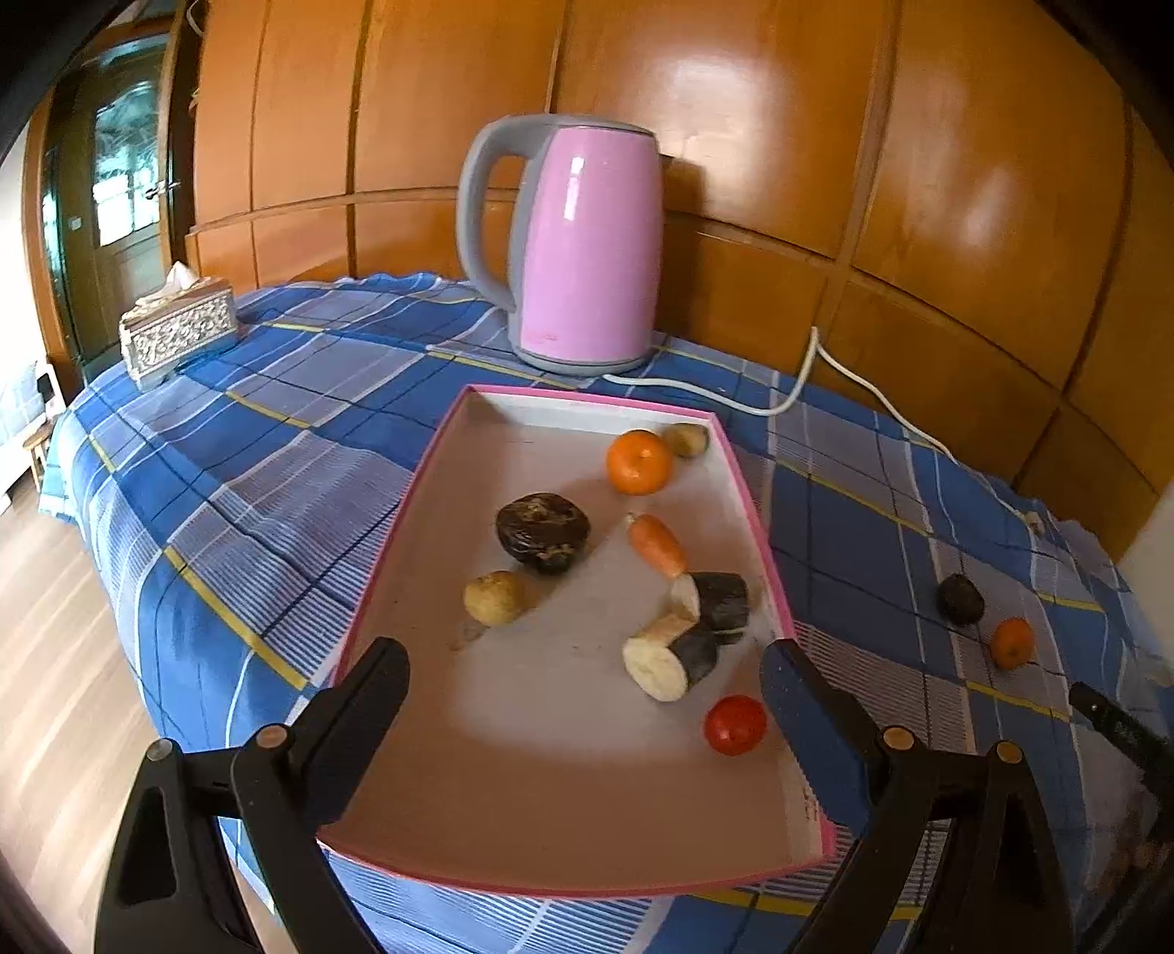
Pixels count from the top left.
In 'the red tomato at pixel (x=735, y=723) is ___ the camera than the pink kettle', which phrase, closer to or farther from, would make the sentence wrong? farther from
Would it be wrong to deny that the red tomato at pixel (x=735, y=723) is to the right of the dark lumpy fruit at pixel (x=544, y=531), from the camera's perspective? yes
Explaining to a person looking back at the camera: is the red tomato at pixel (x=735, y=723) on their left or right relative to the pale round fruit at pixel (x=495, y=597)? left
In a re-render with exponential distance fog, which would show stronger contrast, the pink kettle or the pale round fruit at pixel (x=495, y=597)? the pale round fruit
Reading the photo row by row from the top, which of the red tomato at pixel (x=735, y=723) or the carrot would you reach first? the carrot
